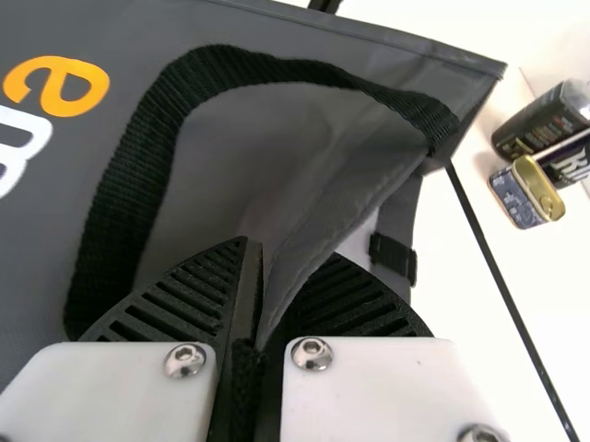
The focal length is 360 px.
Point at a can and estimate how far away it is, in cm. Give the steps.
Position in the image: (521, 186)
Endpoints: (509, 166), (544, 223)
Apparent size = √((544 - 509)² + (223 - 166)²) = 67 px
Actual size ≈ 9.2 cm
Distance from the camera = focal length · actual size / apparent size = 360 · 9.2 / 67 = 49.4 cm
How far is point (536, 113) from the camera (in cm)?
50.3
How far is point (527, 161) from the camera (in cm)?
50.7
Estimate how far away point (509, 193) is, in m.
0.507
